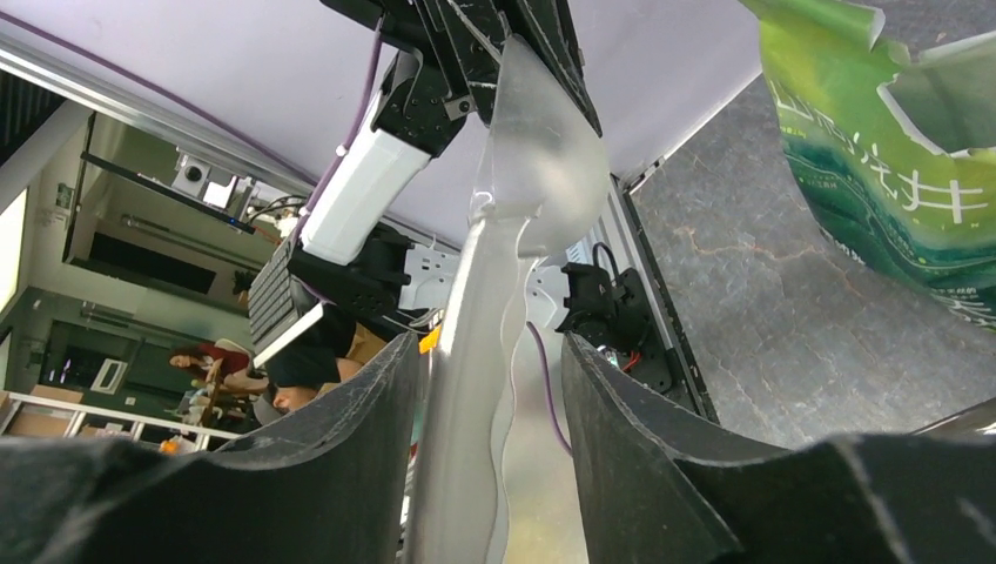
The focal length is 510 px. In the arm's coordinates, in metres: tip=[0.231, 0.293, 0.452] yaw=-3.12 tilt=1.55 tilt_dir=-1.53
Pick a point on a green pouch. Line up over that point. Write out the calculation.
Green pouch: pixel (887, 118)
Spot straight below the gripper: (963, 533)
Gap right in the picture ≈ 0.112 m (as if seen from straight overhead; perspective puts the point's pixel left of the landing spot)
Gap up in the picture ≈ 0.167 m
Picture right, in the arm's axes = (cos(yaw), sin(yaw)) = (cos(-3.12), sin(-3.12)) = (-1.000, -0.022)
Picture up, in the arm's axes = (-sin(yaw), cos(yaw)) = (0.022, -1.000)
Move = gap right · picture right + gap up · picture up = 0.112 · (-1.000, -0.022) + 0.167 · (0.022, -1.000) = (-0.108, -0.169) m
New position = tip + move = (0.231, 0.293) + (-0.108, -0.169) = (0.123, 0.124) m
Length of the move = √((-0.108)² + (-0.169)²) = 0.201 m
Already lined up (within 0.02 m)? 0.201 ≥ 0.02, so no
